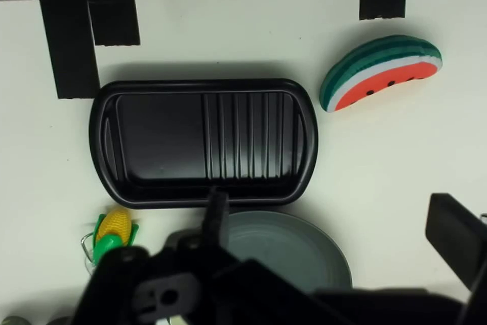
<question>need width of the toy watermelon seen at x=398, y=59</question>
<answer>5.1 cm</answer>
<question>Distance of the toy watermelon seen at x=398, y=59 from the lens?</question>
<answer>37.8 cm</answer>
